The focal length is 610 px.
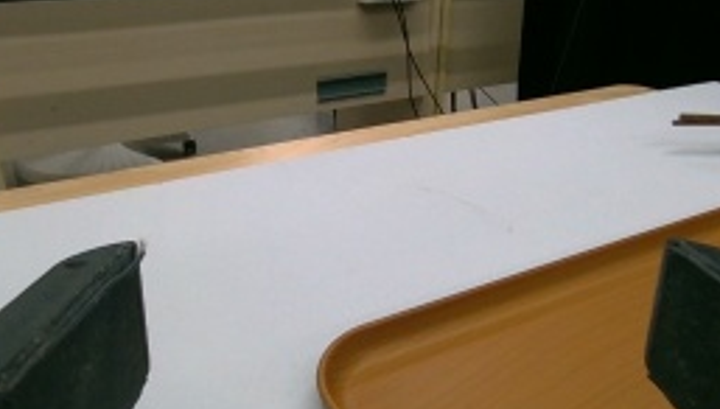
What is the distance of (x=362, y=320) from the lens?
0.262m

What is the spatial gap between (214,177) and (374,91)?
1277 millimetres

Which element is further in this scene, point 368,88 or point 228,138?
point 228,138

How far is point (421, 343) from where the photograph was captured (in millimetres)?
242

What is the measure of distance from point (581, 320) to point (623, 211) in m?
0.134

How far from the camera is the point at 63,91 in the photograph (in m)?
1.269

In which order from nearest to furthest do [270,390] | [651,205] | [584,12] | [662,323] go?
[662,323] < [270,390] < [651,205] < [584,12]

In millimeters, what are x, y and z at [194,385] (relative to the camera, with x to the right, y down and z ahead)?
(-63, 68, 223)

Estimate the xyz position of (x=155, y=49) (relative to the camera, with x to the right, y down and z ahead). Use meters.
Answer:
(-0.451, -0.342, 1.328)

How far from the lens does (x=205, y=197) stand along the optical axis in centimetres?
38.5

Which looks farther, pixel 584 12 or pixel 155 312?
pixel 584 12

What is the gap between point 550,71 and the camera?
4.874 feet

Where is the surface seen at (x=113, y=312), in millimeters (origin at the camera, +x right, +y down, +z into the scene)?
(-34, 15, 81)

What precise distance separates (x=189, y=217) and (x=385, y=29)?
132.3 cm

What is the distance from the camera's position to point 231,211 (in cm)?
36.5

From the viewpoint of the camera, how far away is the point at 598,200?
0.384 meters

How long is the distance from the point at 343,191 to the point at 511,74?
155.9 cm

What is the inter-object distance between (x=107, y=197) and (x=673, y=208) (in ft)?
1.151

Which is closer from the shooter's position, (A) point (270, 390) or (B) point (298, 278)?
(A) point (270, 390)

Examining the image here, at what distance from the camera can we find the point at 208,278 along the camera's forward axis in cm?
29.4

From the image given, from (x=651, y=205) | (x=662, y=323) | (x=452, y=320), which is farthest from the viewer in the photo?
(x=651, y=205)

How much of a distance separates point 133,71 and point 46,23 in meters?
0.193

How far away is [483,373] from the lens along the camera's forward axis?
22.8 cm
